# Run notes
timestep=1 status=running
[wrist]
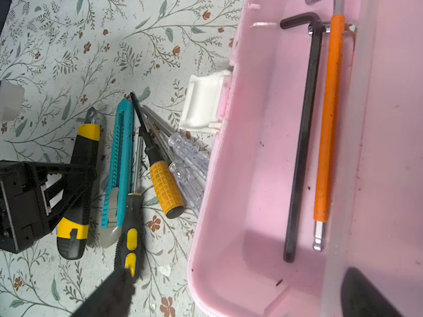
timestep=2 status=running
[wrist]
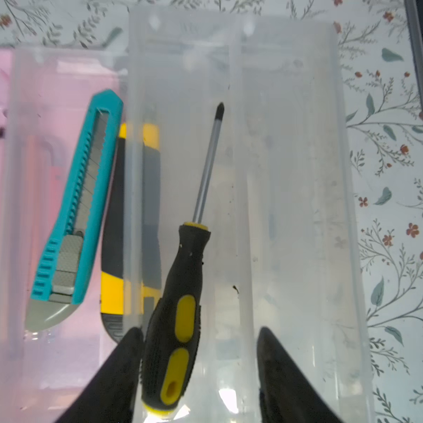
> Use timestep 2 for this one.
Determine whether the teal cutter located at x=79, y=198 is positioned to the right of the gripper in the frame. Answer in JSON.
{"answer": false}
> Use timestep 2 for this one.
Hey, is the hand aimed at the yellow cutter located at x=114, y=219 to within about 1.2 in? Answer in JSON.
{"answer": false}
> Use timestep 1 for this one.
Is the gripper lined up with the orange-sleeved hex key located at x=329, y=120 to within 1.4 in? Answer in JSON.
{"answer": false}
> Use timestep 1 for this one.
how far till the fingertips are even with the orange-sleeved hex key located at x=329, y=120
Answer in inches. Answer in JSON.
{"answer_in": 5.6}
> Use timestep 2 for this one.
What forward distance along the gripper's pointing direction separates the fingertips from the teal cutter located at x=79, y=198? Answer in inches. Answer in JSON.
{"answer_in": 3.5}
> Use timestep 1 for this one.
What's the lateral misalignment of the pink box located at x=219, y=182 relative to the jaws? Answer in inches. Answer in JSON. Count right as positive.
{"right_in": -0.4}
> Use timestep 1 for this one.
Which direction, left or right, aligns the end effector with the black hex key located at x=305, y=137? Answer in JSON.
{"answer": "right"}
